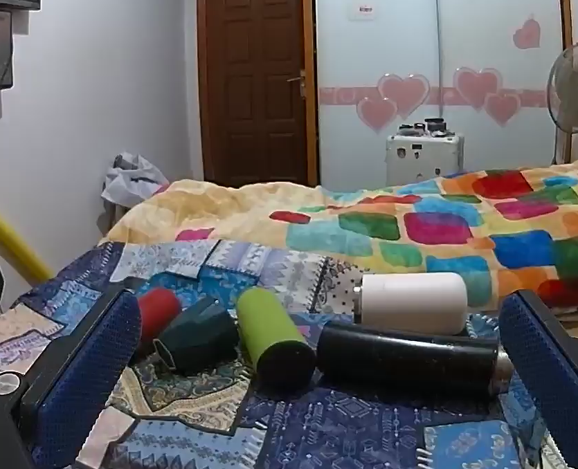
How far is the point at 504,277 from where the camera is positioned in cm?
79.8

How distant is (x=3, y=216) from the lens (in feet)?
4.436

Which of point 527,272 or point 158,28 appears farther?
point 158,28

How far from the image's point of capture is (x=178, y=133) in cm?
290.5

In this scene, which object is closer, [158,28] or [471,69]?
[471,69]

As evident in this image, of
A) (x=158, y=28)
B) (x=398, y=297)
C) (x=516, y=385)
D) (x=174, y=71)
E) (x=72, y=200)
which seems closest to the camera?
(x=516, y=385)

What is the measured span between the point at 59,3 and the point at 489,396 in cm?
202.7

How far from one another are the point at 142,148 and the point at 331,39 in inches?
50.06

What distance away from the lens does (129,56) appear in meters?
2.167

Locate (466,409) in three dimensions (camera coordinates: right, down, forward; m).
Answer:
(0.173, 0.182, 0.380)

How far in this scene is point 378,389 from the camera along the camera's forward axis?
17.05 inches

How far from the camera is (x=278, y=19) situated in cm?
272.6

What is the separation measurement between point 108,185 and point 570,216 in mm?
1939

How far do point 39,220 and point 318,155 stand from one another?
152.1cm

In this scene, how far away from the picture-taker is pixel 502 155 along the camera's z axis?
85.26 inches

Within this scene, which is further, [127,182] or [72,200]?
[127,182]

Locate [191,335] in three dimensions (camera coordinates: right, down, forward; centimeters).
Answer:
(-11.3, 11.8, 47.8)

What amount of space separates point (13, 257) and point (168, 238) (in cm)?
90.2

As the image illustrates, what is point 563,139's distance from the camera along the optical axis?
6.254 ft

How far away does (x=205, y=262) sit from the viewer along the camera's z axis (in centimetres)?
84.2

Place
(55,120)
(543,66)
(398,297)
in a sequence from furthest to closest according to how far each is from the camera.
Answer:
1. (543,66)
2. (55,120)
3. (398,297)

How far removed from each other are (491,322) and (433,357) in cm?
22.8

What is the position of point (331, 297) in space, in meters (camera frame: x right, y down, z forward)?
(0.078, 0.118, 0.798)
